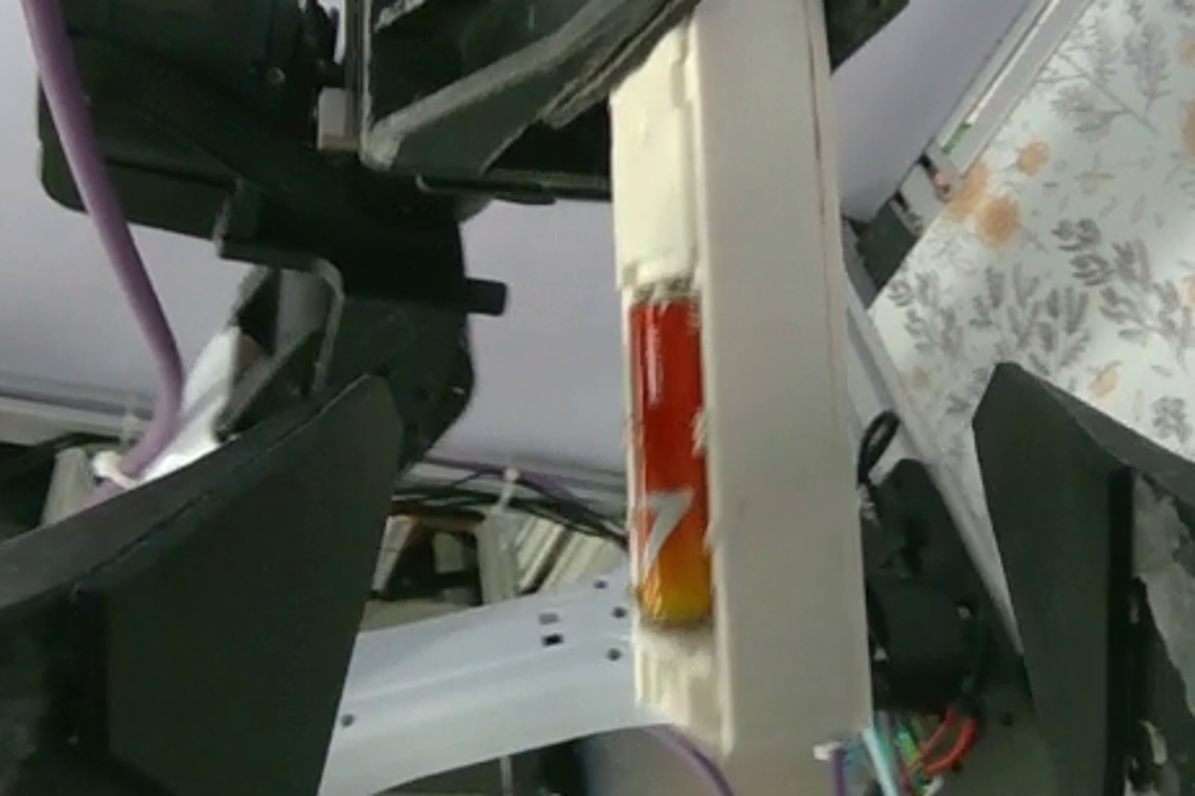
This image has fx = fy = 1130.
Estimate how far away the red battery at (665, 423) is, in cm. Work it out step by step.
True size ≈ 4.4 cm
Opposite edges: (660, 289), (674, 625)
Apparent size = sqrt((674 - 660)^2 + (625 - 289)^2) = 336 px
Distance = focal length * true size / apparent size = 1130 * 4.4 / 336 = 14.8 cm
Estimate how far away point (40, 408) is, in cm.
71.5
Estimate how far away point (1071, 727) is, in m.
0.11
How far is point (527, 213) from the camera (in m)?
0.72
